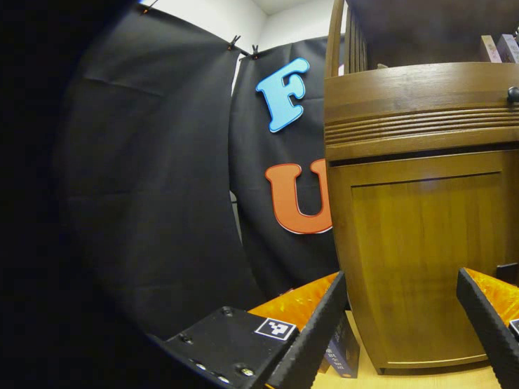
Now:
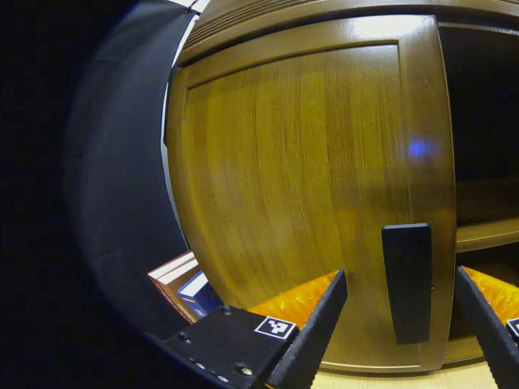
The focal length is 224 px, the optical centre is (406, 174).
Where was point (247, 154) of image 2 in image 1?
[415, 236]
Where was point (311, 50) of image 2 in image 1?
[454, 175]
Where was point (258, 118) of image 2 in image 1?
[423, 216]
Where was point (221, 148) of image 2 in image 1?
[392, 232]
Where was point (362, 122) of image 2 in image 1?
[483, 218]
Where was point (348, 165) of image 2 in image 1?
[475, 240]
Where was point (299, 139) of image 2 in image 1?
[449, 228]
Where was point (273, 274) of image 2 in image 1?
[415, 302]
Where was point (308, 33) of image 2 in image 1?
[450, 162]
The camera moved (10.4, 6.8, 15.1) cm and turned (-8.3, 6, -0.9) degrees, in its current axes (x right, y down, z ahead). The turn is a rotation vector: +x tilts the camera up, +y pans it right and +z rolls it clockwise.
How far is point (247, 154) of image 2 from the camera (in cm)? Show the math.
Same point in image 1: (415, 236)
Lens distortion: too large to triangulate
Depth by eye ≈ 14.3 cm
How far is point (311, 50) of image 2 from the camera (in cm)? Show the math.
Same point in image 1: (454, 175)
Lens distortion: too large to triangulate
Depth by eye ≈ 13.4 cm
